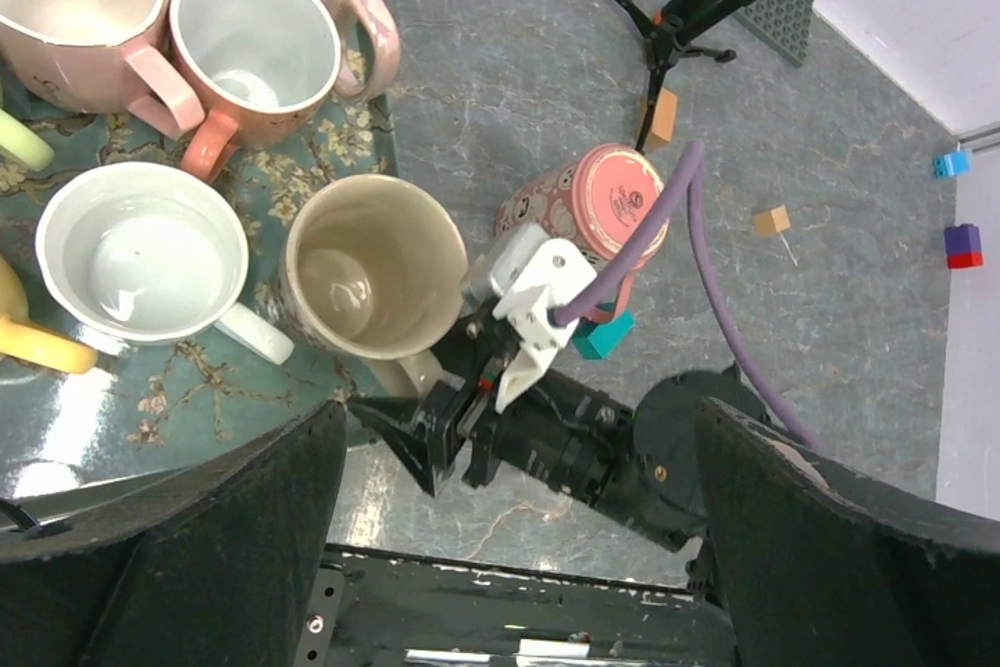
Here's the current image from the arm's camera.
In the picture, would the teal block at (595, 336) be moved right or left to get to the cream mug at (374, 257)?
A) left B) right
A) left
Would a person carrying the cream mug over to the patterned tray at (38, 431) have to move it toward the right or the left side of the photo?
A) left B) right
A) left
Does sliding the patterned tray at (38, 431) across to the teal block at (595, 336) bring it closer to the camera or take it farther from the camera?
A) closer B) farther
B) farther
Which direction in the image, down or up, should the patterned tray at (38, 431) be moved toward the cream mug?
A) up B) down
A) up
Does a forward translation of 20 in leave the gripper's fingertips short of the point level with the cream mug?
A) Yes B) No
B) No
